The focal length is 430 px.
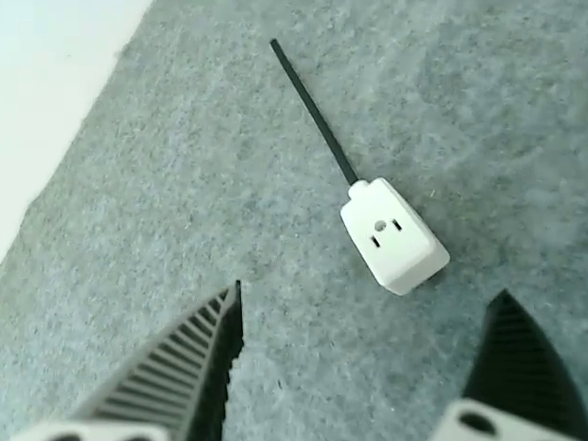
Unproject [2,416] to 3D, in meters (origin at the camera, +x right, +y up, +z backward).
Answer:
(-0.250, -0.169, -0.363)

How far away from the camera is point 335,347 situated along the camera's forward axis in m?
0.208

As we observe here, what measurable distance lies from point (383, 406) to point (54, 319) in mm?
293

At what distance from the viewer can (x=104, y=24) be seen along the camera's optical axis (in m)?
0.411

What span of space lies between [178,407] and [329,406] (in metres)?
0.139

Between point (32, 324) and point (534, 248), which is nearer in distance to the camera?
point (534, 248)

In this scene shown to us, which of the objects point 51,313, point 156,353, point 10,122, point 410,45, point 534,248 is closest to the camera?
point 156,353

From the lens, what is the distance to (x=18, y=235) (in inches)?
17.47

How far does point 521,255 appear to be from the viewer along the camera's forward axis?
175 millimetres

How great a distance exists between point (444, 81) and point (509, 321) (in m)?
0.148

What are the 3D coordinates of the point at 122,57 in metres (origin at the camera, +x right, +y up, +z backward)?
(-0.170, 0.162, -0.424)

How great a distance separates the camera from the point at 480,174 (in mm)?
192

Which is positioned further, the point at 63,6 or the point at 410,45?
the point at 63,6

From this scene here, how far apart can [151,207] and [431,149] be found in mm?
212

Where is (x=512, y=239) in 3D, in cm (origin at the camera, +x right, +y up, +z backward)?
(9.0, -0.8, -17.8)

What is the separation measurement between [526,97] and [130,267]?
0.274m

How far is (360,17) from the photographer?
0.258 m

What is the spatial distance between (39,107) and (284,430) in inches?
14.82

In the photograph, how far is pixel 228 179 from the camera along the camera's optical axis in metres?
0.284

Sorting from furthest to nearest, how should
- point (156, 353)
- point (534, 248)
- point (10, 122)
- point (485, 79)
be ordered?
point (10, 122) → point (485, 79) → point (534, 248) → point (156, 353)

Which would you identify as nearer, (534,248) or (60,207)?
(534,248)

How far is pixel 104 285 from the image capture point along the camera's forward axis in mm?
330

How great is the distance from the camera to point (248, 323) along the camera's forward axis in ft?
0.791
